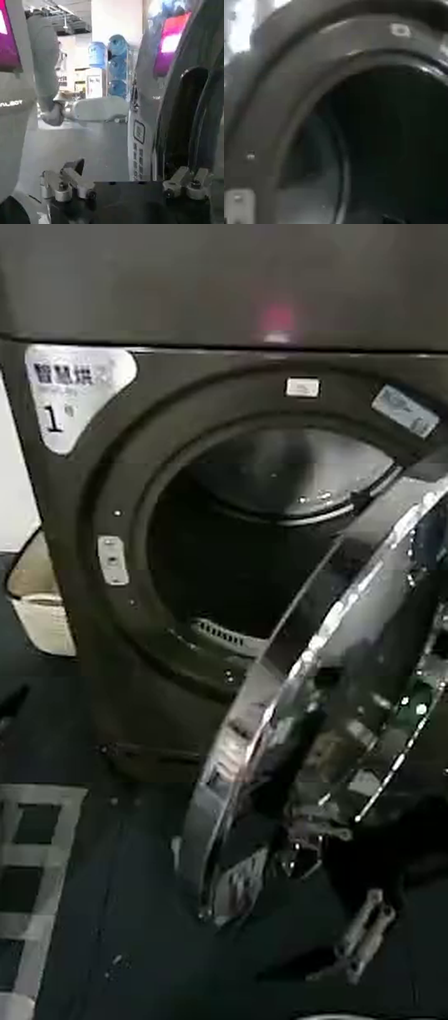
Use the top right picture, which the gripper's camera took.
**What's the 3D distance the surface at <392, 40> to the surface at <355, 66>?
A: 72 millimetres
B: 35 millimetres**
A: 72 millimetres

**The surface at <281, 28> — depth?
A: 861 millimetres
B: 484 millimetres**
B: 484 millimetres

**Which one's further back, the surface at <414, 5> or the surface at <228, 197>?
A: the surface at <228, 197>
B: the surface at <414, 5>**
B: the surface at <414, 5>

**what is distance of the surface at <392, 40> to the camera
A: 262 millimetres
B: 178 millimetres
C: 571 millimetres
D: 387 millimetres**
C: 571 millimetres

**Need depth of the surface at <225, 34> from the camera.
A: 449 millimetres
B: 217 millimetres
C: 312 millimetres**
A: 449 millimetres

